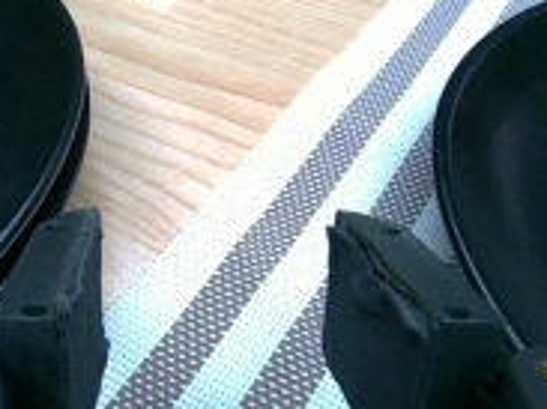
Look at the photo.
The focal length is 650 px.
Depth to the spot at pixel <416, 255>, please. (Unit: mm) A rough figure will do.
91 mm
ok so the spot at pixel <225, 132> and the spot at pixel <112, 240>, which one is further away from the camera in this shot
The spot at pixel <225, 132>
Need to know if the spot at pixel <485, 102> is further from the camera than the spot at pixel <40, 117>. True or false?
True
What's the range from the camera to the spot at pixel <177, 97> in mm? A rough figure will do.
206 mm
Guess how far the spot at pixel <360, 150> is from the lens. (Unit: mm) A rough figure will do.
194 mm
